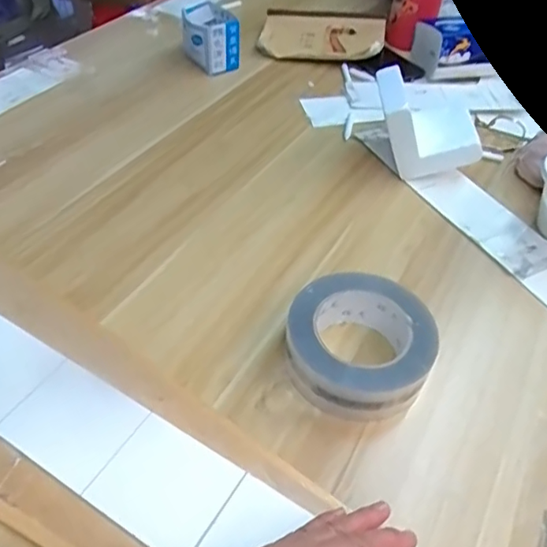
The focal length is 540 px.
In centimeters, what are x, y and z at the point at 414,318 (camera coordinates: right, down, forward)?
(11.6, 3.8, 44.3)

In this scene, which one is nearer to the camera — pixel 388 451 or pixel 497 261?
pixel 388 451

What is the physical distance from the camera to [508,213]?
2.028ft

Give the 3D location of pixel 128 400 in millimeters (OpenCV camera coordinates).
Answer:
(-116, 101, 426)

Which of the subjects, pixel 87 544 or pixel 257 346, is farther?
pixel 257 346

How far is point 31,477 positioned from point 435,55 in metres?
0.753

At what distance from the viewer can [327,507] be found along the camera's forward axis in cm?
37.0

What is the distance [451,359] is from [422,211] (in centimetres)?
20.5

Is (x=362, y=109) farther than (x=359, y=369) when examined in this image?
Yes

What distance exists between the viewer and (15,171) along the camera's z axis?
629 mm

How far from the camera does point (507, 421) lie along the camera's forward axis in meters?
0.437

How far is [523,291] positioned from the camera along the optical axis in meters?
0.536

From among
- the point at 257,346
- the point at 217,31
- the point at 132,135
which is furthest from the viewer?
the point at 217,31

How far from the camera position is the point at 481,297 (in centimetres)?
52.6

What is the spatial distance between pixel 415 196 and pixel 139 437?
415mm

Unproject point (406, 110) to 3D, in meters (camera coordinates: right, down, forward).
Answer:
(0.148, -0.181, 0.596)

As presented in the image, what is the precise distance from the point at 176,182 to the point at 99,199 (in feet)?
0.284

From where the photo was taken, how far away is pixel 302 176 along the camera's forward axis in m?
0.648

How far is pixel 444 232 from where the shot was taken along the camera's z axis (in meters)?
0.593

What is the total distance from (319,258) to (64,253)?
0.260 metres

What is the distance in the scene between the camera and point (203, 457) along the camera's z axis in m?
0.398

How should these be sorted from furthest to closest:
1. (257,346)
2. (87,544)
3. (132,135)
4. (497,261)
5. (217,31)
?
(217,31) > (132,135) > (497,261) > (257,346) > (87,544)

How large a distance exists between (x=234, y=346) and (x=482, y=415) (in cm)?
21.6
